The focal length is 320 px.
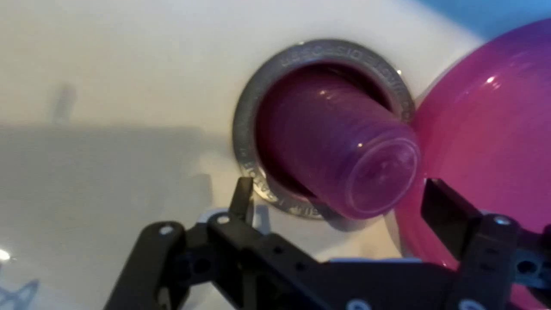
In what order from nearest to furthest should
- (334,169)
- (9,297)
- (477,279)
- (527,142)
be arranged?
(477,279) → (334,169) → (527,142) → (9,297)

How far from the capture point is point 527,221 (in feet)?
0.642

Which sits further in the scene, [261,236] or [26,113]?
[26,113]

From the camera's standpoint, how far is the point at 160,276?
8.7 centimetres

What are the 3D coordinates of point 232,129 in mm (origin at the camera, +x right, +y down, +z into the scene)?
(-28, -16, 195)

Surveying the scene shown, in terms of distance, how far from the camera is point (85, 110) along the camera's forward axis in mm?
193

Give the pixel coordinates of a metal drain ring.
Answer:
(246, 121)

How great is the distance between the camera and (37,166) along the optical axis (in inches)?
8.00

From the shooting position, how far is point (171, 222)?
0.365ft

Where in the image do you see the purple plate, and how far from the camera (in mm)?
[487, 137], 182 mm

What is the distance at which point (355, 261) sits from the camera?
0.098 metres

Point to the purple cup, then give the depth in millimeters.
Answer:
[335,137], 162 millimeters

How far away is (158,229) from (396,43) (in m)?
0.159

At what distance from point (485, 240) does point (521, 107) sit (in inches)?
4.74

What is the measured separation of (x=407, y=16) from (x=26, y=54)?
0.722 ft

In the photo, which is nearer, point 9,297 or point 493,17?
point 493,17

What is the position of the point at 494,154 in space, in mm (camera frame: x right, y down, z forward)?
(127, -1, 185)

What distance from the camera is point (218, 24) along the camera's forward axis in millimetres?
179

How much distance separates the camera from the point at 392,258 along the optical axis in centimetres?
22.6

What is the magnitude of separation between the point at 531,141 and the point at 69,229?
29.5 centimetres
